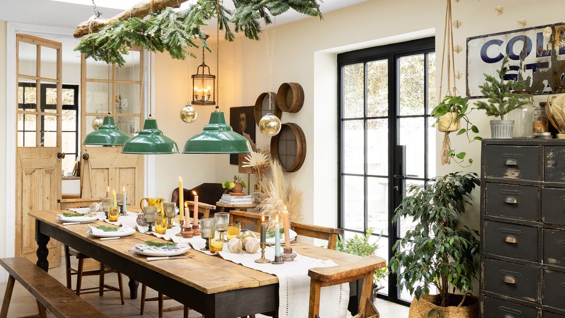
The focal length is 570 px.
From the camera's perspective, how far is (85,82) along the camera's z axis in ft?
21.1

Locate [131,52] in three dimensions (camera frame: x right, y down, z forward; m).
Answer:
(-1.76, -1.24, 6.75)

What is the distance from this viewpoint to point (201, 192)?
694 cm

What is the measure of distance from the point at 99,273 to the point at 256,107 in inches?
95.4

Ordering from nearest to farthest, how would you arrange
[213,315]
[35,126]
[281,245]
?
[213,315] < [281,245] < [35,126]

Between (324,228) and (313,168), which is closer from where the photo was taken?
(324,228)

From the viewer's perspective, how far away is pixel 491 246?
3.53 m

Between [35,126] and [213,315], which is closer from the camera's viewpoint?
[213,315]

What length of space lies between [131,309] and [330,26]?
315 centimetres

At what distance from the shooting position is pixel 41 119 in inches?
249

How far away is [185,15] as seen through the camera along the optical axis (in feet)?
10.5

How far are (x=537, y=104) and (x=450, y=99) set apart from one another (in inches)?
22.2

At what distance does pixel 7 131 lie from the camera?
6.02m

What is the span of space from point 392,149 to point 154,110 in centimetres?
304

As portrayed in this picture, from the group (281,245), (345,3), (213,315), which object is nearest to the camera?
(213,315)

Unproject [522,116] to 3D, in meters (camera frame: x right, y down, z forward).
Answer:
(1.49, -0.27, 3.59)

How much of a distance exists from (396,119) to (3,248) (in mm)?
4231

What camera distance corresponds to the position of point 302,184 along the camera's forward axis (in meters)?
5.76

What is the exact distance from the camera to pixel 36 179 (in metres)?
6.25

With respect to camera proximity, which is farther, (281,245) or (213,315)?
(281,245)

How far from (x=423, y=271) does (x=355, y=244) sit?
1.13 m

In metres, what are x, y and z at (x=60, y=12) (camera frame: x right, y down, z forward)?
(-2.13, -1.41, 5.57)

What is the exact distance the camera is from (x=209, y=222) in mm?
3375
